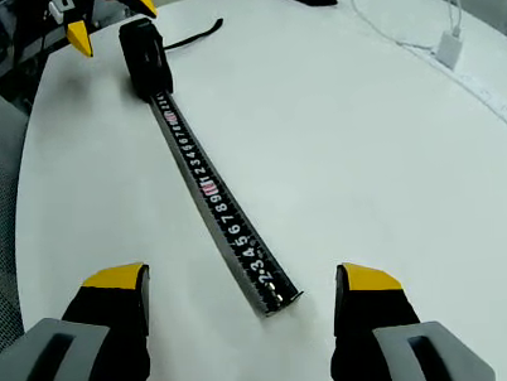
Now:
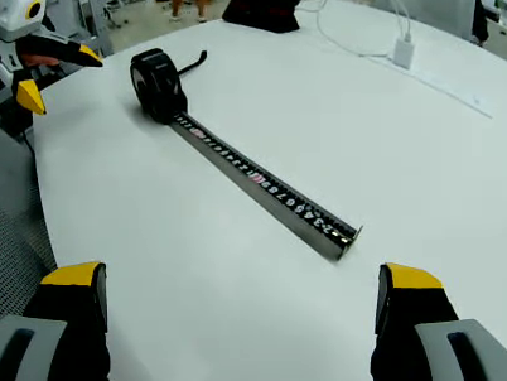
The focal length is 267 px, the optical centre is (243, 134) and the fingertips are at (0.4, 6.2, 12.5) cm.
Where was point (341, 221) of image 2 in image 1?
[283, 273]
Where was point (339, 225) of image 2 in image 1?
[280, 277]
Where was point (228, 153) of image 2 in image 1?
[192, 148]
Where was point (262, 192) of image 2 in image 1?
[207, 208]
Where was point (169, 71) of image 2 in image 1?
[156, 42]
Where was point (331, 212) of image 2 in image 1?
[274, 258]
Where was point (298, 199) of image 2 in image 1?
[244, 228]
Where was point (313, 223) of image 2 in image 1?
[249, 265]
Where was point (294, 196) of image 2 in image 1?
[242, 222]
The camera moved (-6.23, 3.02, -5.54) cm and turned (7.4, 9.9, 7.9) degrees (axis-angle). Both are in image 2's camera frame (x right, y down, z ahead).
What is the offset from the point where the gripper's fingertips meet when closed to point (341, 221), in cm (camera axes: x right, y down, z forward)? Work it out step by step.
Match in image 1: (283, 273)
Lens distortion: large, but it has little effect on this depth
Without the rotation = (283, 273) rotated by (-7.4, -9.9, -7.9) degrees = (260, 313)
Shift in y = 313 − 221 = 92 px
Pixels from centre = 313 − 134 = 179 px
Depth = (focal length × move down − pixels from centre × move ahead) / shift = (267 × 3.02 − 179 × (-5.54)) / 92 = (806.34 − (-991.66)) / 92 = 1798 / 92 = 19.5 cm
Right of the camera ≈ 7.8 cm
Down from the camera ≈ 7.0 cm
From the fingertips = (right, down, depth) − fingertips = (7.8, 7.0, 19.5) − (0.4, 6.2, 12.5) = (7.4, 0.8, 7.0) cm
If I closed now, would that point be between the fingertips? no
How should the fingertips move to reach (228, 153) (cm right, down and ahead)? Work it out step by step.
Match in image 1: (192, 148)
Lens distortion: small
Without the rotation = (192, 148) rotated by (-7.4, -9.9, -7.9) degrees = (146, 195)
Shift in x = 146 − 228 = -82 px
Pixels from centre = 146 − 243 = -97 px
Depth = (focal length × move right − pixels from centre × move ahead) / shift = (267 × (-6.23) − (-97) × (-5.54)) / (-82) = (-1663.41 − 537.38) / (-82) = -2200.79 / (-82) = 26.8 cm
Right of the camera = (x − centre x) × depth / focal length = (228 − 243) × 26.8 / 267 = -1.5 cm
Down from the camera = (y − centre y) × depth / focal length = (153 − 134) × 26.8 / 267 = 1.9 cm
From the fingertips = (right, down, depth) − fingertips = (-1.5, 1.9, 26.8) − (0.4, 6.2, 12.5) = (-1.9, -4.3, 14.3) cm
If I closed now, would that point be between the fingertips? no
